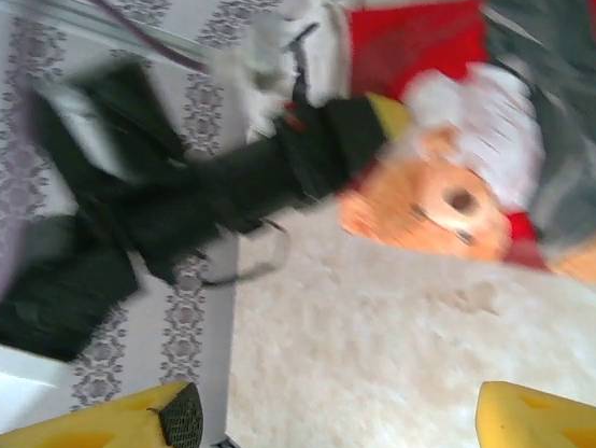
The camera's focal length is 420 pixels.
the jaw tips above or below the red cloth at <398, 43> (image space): below
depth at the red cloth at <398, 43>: 0.313 m
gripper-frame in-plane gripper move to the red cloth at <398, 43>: 0.047 m right / 0.069 m up
